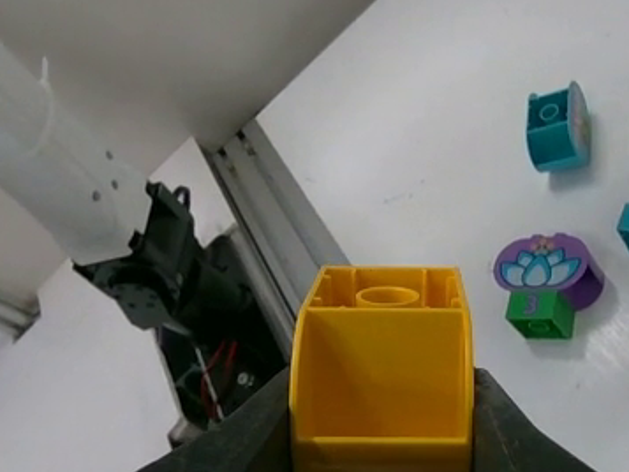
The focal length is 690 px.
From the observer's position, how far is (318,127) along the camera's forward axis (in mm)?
708

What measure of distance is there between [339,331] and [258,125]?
0.683 metres

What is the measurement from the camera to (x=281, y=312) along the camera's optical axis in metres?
0.591

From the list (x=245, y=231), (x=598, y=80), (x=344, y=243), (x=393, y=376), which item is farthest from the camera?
(x=245, y=231)

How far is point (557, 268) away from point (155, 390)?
39.8 cm

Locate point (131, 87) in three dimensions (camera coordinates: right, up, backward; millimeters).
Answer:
(-193, 158, -792)

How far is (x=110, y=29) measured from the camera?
75.3 centimetres

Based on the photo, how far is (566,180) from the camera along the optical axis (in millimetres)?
475

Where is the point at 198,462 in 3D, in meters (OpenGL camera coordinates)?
(-0.015, -0.030, -0.092)

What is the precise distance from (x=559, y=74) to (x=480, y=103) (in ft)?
0.228

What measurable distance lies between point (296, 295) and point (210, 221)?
0.172m

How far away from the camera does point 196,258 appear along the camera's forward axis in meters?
0.577

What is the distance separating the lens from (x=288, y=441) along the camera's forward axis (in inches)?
4.61

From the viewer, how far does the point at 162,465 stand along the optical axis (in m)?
0.092

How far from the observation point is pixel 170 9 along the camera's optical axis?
0.760 metres

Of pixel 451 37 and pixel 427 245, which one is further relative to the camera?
pixel 451 37

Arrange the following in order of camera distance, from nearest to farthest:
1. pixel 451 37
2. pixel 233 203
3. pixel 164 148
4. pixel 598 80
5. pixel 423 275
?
pixel 423 275 → pixel 598 80 → pixel 451 37 → pixel 233 203 → pixel 164 148

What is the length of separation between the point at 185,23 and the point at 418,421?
0.713 m

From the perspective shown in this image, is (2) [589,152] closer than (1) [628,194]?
No

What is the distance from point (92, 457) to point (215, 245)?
0.227m

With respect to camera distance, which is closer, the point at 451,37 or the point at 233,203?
the point at 451,37

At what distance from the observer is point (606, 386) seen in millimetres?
378

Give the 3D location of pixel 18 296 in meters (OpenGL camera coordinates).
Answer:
(-0.352, -0.075, -0.880)
